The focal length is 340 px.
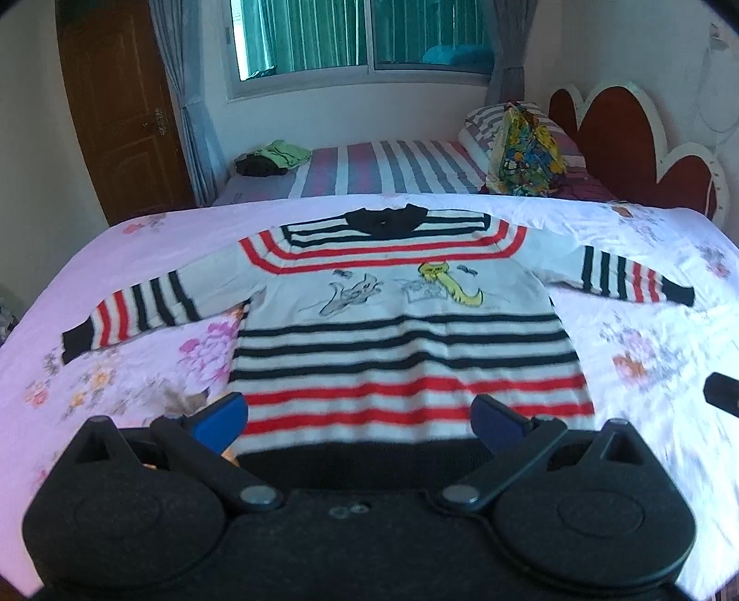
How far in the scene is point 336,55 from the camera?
167.3cm

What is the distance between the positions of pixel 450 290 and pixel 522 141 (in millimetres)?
1312

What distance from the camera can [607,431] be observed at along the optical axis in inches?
3.10

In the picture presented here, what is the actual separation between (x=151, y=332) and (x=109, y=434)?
0.45 metres

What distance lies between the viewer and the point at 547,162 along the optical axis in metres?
1.29

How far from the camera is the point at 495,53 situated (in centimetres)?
153.2

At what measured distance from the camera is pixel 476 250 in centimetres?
55.6

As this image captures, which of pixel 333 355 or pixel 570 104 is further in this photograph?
pixel 570 104

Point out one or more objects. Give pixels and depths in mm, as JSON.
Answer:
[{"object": "black collar", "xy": [384, 221], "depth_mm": 632}, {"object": "striped bed", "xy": [393, 166], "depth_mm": 1603}]

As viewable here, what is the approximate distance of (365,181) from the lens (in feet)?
4.83

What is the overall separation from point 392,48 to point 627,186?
158.6cm

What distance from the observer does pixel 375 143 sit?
1.91 m

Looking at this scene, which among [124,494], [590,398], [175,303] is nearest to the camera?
[124,494]

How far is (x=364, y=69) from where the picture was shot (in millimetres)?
1675

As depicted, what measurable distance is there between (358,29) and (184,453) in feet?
7.59

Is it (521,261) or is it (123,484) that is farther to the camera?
(521,261)

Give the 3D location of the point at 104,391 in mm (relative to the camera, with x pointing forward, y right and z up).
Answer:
(363, -355, -106)

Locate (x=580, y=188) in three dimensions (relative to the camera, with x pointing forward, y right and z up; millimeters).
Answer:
(1321, 1047, 607)
